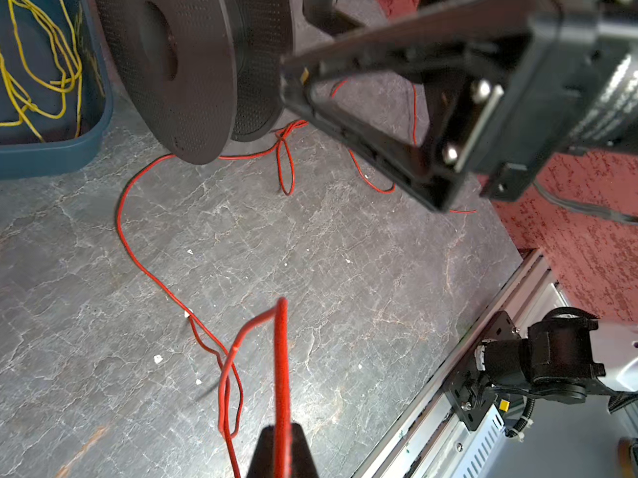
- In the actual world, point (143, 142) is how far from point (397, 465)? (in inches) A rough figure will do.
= 18
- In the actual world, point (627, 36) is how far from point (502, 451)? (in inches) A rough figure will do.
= 21
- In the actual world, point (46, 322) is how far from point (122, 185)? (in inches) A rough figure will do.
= 5
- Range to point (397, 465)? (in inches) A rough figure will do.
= 15
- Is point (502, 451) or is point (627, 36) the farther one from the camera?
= point (502, 451)
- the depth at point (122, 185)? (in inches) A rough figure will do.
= 12
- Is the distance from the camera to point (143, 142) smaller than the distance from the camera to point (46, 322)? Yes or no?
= No.
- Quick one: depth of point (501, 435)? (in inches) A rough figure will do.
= 20
